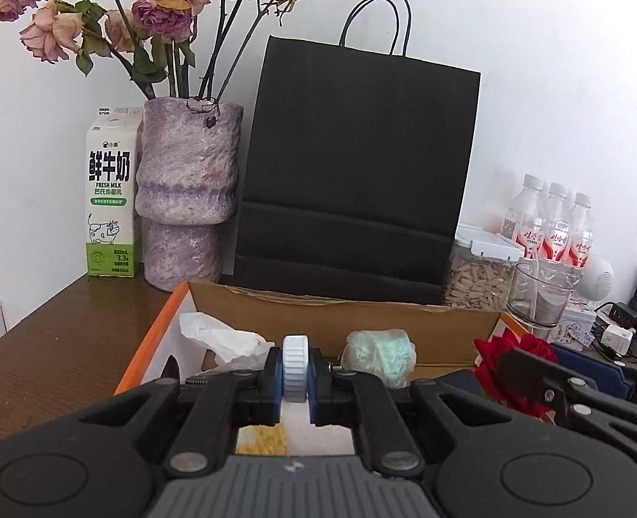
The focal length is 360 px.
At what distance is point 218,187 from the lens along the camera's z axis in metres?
0.408

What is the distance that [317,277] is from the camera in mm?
432

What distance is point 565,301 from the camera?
38.3 centimetres

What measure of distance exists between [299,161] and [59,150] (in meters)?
0.434

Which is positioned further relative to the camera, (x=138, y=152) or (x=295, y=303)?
(x=138, y=152)

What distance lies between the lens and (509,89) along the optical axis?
46.5 centimetres

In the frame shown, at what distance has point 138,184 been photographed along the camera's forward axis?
1.312ft

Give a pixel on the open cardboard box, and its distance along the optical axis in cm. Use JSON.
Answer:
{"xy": [347, 319], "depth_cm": 33.4}

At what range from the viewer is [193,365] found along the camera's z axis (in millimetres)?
276

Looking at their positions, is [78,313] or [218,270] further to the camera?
[218,270]

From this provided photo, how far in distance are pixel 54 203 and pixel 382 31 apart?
0.609 m

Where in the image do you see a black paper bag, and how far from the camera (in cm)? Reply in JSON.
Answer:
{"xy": [356, 171], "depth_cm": 40.0}

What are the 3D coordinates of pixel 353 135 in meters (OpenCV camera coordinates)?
(0.041, -0.139, 0.390)

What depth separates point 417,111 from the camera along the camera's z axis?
0.377 m

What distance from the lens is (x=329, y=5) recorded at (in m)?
0.429

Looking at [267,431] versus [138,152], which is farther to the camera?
[138,152]

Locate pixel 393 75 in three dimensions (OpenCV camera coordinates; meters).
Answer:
(0.089, -0.211, 0.371)

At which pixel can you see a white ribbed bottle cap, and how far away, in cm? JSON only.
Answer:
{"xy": [296, 367], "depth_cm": 12.0}

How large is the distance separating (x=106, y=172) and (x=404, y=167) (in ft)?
1.216

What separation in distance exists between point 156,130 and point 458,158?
348 mm

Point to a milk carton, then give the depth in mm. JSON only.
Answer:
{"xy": [113, 195], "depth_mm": 412}
